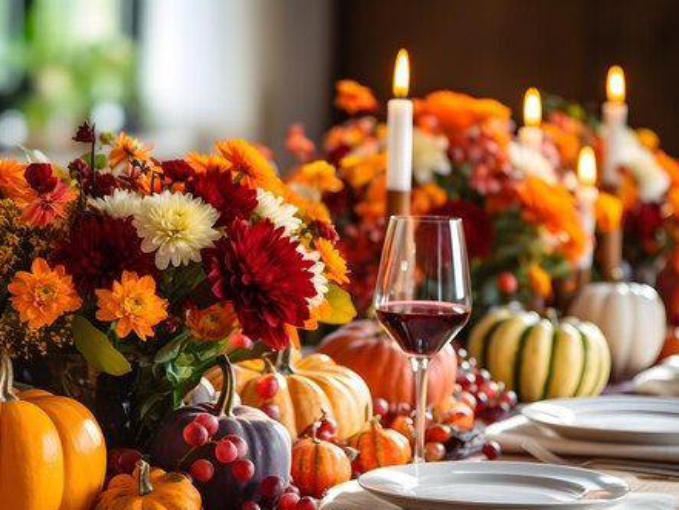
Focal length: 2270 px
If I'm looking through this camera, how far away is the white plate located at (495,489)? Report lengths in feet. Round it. around 7 feet
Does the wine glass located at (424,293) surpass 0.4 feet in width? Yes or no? no
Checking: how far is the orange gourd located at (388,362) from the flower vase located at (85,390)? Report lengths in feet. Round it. around 2 feet
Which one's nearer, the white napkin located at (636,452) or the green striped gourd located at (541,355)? the white napkin
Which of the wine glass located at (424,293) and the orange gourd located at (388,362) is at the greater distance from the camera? the orange gourd
